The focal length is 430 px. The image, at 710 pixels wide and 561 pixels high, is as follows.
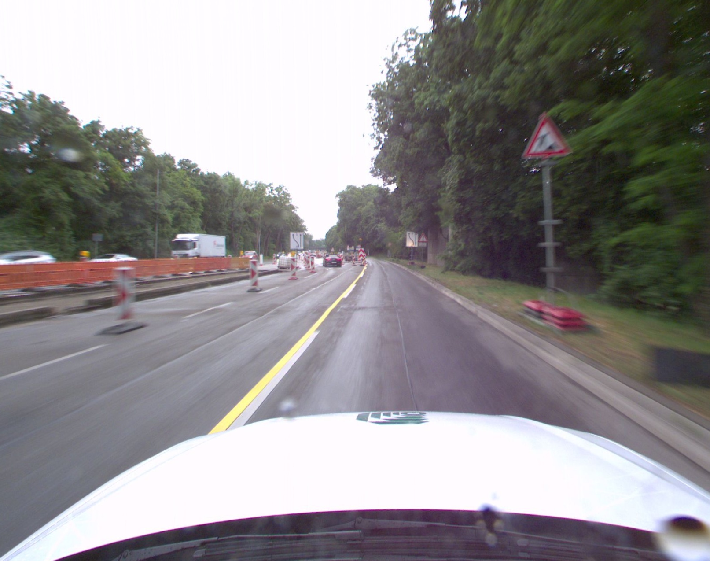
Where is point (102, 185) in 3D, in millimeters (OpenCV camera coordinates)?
(-21075, -7972, 37192)

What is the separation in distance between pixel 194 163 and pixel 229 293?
55796mm

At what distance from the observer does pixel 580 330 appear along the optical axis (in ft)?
22.1

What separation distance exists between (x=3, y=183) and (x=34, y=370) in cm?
3621

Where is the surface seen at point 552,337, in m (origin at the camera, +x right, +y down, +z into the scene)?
(3.11, 0.87, 6.56)

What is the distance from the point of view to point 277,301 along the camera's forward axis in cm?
1346

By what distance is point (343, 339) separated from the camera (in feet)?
25.0

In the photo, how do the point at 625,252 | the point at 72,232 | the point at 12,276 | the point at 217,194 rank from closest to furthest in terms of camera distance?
the point at 625,252, the point at 12,276, the point at 72,232, the point at 217,194

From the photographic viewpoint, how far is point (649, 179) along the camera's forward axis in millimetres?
6198

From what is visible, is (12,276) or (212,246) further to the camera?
(212,246)

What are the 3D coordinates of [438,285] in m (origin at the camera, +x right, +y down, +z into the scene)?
(3.41, 0.17, 16.91)

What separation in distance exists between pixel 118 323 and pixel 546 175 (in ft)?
43.8

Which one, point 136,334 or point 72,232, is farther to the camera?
point 72,232

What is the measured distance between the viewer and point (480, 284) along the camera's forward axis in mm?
16199

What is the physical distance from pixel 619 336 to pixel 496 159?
1483cm

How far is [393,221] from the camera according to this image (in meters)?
67.4

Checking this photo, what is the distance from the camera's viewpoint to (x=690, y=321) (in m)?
7.71

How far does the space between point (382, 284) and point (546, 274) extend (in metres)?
8.48

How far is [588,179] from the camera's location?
41.0 ft

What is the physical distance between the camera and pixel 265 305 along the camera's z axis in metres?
12.9

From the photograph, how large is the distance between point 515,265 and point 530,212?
809 centimetres

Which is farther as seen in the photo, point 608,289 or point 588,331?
point 608,289

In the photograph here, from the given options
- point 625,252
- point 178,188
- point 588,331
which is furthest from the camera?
point 178,188
